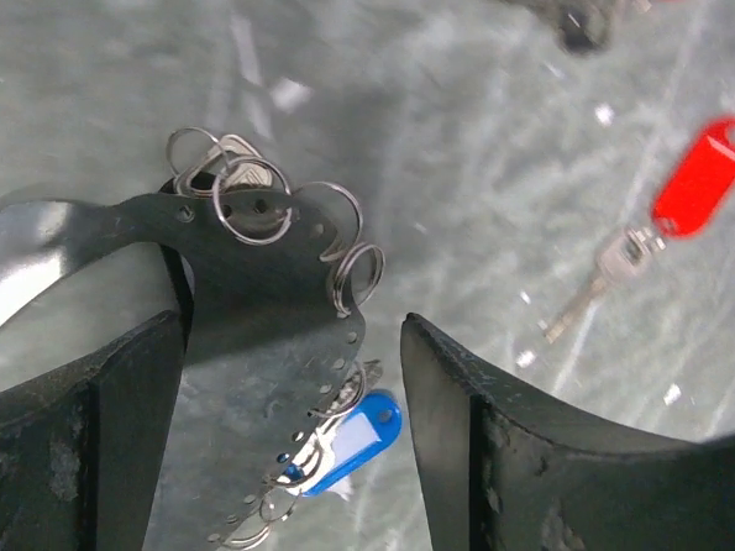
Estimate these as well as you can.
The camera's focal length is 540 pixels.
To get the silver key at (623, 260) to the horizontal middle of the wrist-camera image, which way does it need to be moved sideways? left
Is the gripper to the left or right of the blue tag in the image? left
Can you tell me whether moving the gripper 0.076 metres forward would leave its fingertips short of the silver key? Nope.
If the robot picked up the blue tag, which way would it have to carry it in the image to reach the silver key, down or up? up
